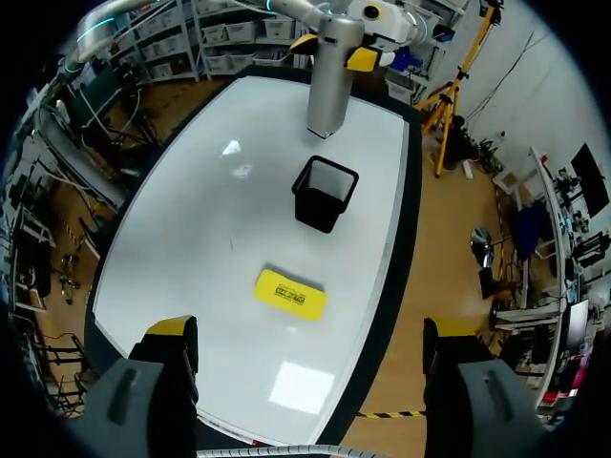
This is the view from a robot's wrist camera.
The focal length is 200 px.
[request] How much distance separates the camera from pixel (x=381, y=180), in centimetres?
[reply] Roughly 40.8 centimetres.
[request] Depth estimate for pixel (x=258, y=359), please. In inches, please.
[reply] Roughly 10.9 inches.
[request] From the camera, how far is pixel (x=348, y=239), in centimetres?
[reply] Roughly 35.8 centimetres.
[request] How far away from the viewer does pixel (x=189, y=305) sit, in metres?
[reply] Roughly 0.294 metres.
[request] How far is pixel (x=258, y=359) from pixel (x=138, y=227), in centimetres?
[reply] Roughly 37.4 centimetres.
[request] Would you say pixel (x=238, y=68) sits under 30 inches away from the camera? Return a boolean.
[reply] False
